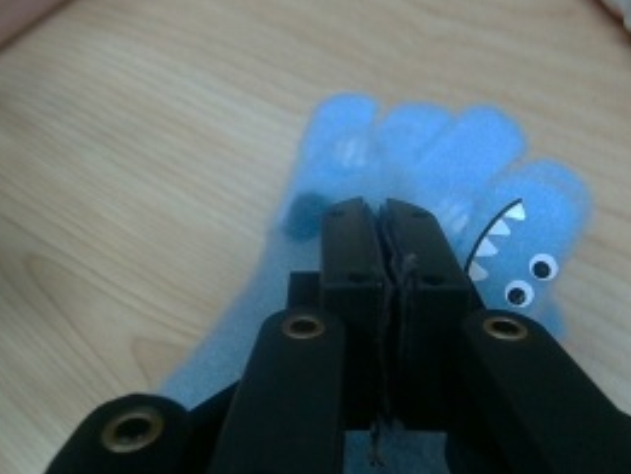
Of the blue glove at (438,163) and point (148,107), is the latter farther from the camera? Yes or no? yes
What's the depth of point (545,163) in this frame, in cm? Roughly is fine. about 19 cm
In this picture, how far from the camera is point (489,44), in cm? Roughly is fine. about 23 cm
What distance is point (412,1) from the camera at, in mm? about 247 mm
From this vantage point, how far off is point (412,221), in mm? about 97 mm
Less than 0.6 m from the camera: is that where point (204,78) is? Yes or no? yes
